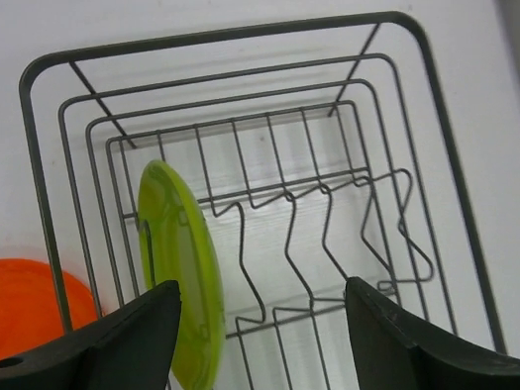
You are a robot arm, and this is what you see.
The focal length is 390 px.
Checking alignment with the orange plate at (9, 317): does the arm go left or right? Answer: Left for the orange plate at (9, 317).
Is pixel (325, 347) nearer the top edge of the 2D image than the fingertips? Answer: No.
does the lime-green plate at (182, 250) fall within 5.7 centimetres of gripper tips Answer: No.
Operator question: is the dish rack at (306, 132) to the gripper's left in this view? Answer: No.
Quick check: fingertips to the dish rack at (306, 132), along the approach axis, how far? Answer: Close to 8.5 inches.
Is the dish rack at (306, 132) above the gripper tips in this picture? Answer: Yes.
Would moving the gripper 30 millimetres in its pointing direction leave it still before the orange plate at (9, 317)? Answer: Yes.
